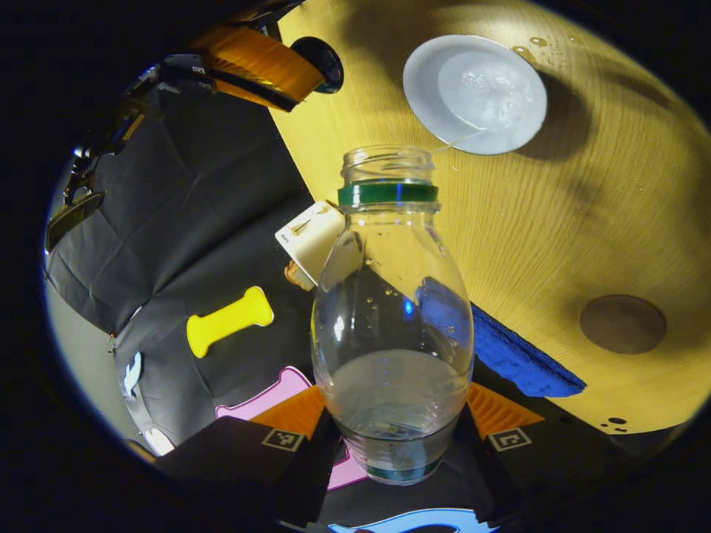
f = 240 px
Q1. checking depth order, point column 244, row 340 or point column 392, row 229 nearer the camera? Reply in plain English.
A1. That's point column 392, row 229.

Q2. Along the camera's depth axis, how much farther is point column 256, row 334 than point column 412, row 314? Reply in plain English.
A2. About 35.5 cm further away.

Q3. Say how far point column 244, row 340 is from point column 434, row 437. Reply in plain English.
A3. 44.5 cm

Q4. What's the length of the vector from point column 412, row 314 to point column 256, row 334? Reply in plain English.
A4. It comes to 43.8 cm.

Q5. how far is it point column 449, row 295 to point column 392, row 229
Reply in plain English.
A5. That's roughly 3.1 cm.

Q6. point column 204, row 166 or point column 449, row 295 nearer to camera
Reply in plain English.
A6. Point column 449, row 295 is nearer the lens.

